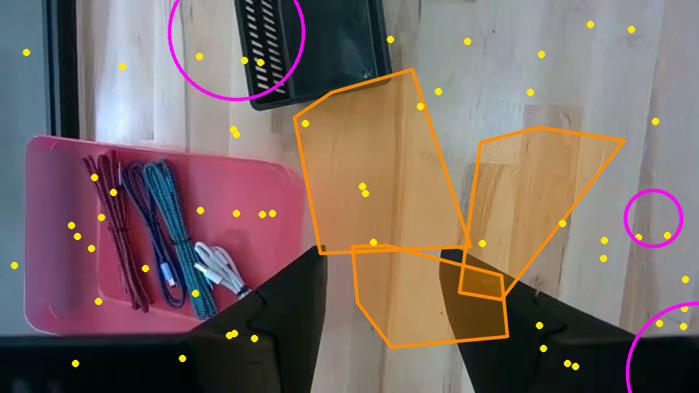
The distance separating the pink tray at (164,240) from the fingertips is 32.0 cm.
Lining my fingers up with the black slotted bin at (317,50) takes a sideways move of 4.2 cm to the left.
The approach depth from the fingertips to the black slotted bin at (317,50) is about 24.3 cm.
